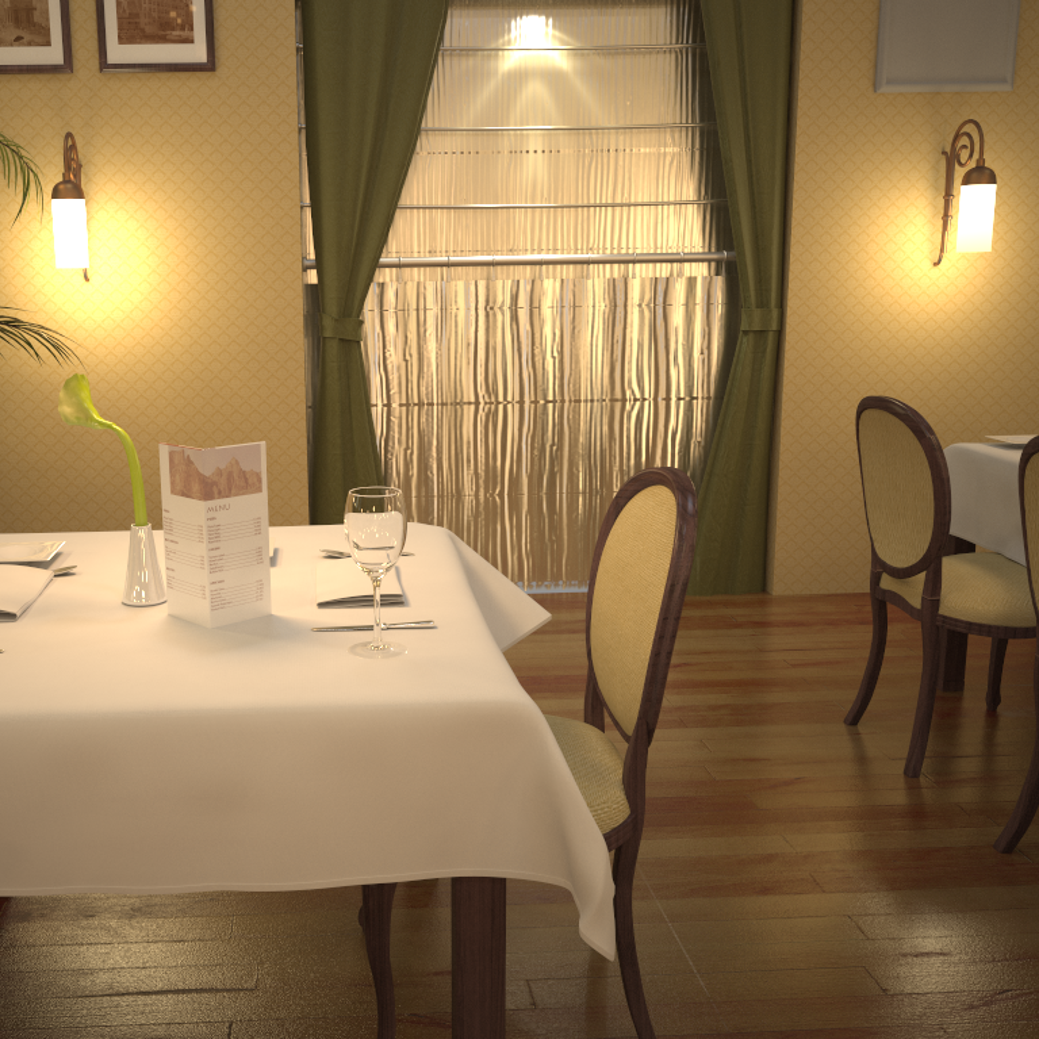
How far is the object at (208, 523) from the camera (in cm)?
183.2
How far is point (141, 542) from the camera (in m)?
1.92
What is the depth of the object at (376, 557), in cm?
167.7
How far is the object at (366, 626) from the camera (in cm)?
180.0
